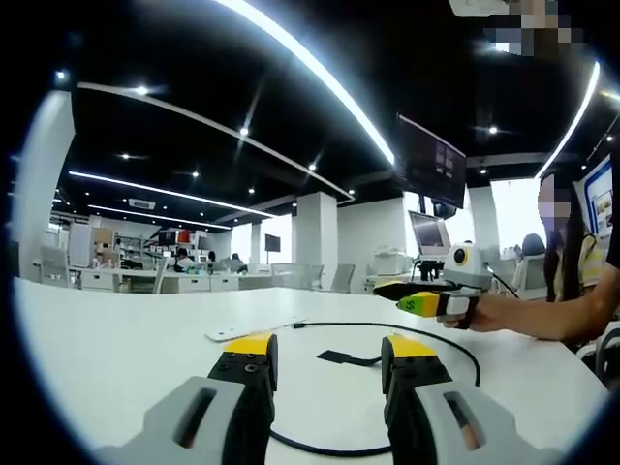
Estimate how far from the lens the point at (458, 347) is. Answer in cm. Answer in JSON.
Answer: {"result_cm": 25}
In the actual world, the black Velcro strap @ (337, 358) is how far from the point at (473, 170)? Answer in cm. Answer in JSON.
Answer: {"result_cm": 471}
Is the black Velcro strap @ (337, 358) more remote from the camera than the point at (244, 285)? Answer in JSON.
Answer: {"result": false}
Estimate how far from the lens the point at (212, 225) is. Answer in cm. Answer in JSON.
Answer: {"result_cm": 585}
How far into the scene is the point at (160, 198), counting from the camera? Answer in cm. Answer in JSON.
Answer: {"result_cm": 424}
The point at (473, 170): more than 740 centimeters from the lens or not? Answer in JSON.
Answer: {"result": false}
